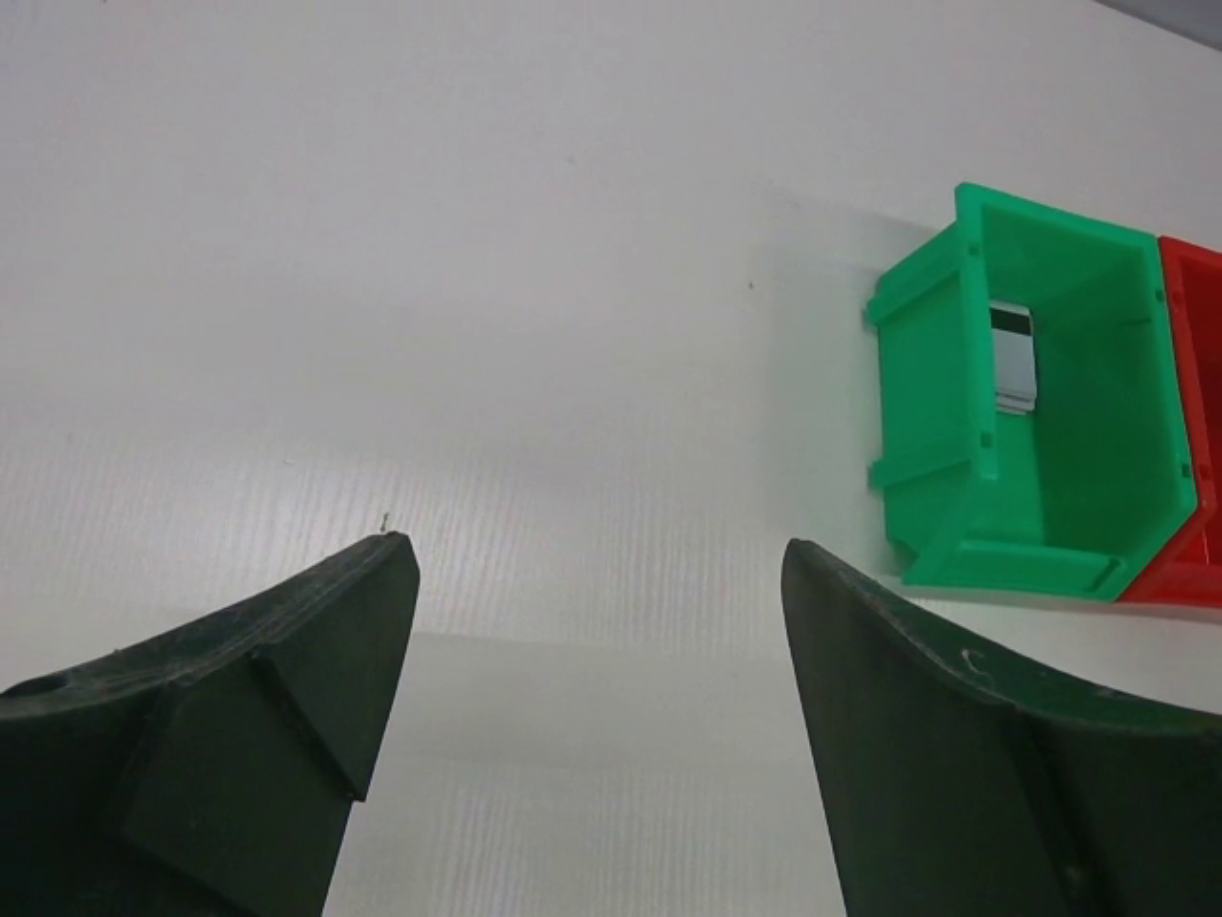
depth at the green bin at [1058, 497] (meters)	0.39
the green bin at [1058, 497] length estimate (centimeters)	18
